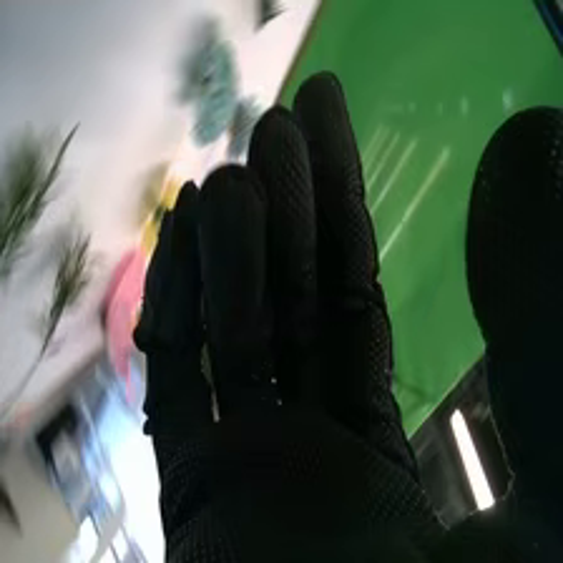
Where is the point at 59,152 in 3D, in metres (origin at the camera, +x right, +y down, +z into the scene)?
(-0.110, -0.035, 0.138)

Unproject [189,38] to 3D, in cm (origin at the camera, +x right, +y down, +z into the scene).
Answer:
(-6.1, -8.8, 18.3)

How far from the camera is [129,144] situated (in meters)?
0.180

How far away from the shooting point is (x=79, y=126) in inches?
5.55

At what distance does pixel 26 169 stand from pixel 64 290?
84 millimetres

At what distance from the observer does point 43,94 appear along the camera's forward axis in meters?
0.118

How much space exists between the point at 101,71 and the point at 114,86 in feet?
0.036

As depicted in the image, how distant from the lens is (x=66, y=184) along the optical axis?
0.500 feet

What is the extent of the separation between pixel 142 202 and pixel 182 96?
60 mm

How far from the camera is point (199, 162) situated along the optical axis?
11.18 inches

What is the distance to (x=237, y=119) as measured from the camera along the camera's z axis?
0.970 feet

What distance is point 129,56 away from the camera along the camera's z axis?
148mm

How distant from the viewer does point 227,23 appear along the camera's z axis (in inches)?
8.33

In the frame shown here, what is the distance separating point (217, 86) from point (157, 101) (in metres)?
0.040

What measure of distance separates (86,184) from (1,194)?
1.75 inches

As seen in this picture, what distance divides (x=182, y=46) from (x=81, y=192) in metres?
0.078

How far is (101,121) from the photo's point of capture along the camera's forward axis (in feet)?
0.499

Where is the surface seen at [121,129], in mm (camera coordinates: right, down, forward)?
(-97, -51, 169)
